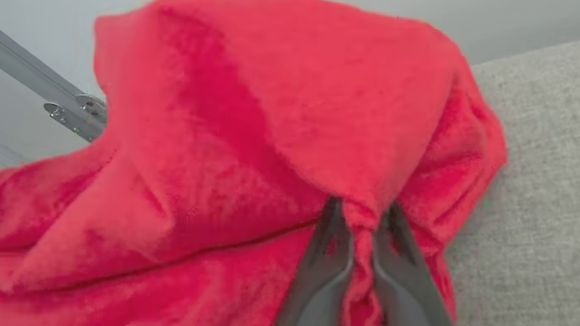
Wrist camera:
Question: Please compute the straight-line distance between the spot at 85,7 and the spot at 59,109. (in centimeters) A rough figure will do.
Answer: Approximately 21 centimeters.

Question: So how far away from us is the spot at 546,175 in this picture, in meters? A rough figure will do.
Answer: Somewhere near 0.11 meters.

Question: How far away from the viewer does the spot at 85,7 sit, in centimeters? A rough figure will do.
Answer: 49 centimeters from the camera.

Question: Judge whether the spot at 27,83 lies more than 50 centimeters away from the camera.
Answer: Yes

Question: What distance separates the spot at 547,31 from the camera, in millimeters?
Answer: Its depth is about 379 millimeters.

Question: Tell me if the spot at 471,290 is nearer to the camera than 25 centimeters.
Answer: Yes

